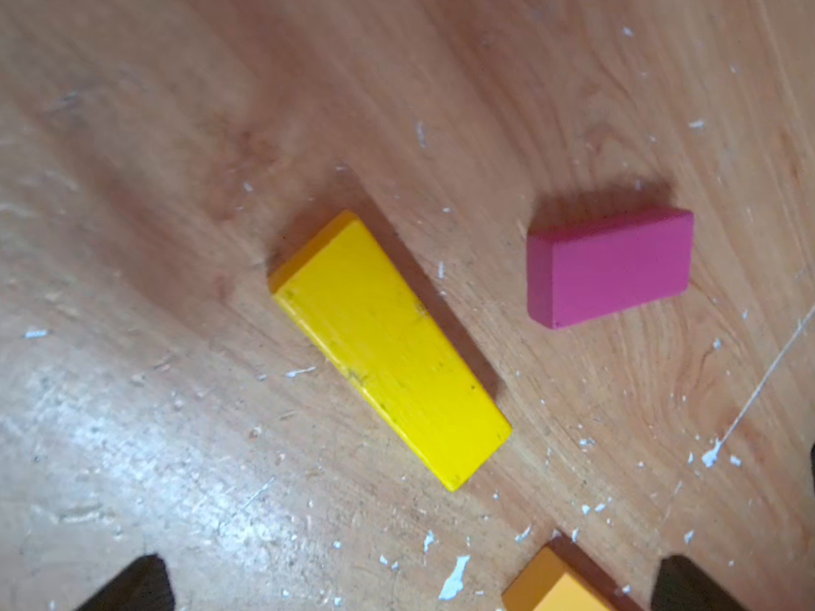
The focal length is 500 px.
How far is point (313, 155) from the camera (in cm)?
13.5
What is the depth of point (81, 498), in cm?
13.5
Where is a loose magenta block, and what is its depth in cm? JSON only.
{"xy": [607, 265], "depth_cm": 16.5}
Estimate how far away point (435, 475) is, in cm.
16.3
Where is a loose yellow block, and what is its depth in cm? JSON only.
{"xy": [391, 350], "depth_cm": 14.4}
